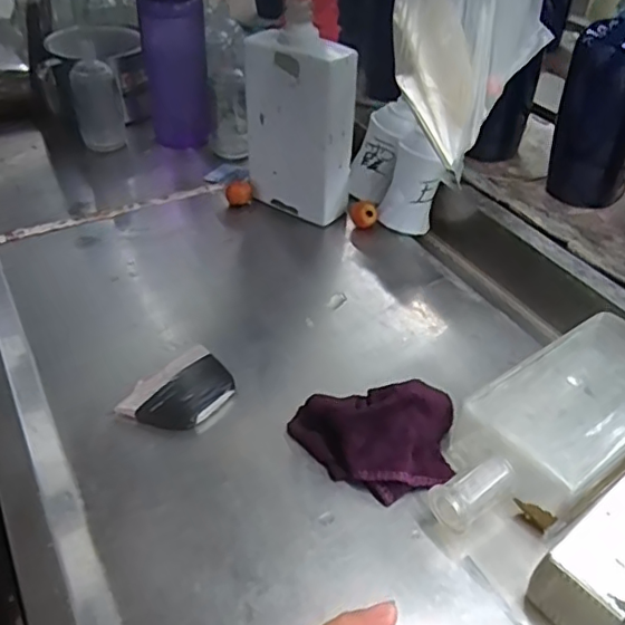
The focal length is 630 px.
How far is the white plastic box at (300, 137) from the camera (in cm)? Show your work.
Endpoints: (310, 24), (310, 222)
True span ≈ 20.0 cm
Apparent span = 222 - 24 = 198 px
Distance from the camera = focal length × true span / apparent span = 630 × 20.0 / 198 = 63.6 cm
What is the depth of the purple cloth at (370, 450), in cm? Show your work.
Endpoints: (286, 427), (450, 427)
True span ≈ 11.1 cm
Apparent span = 450 - 286 = 164 px
Distance from the camera = focal length × true span / apparent span = 630 × 11.1 / 164 = 42.6 cm
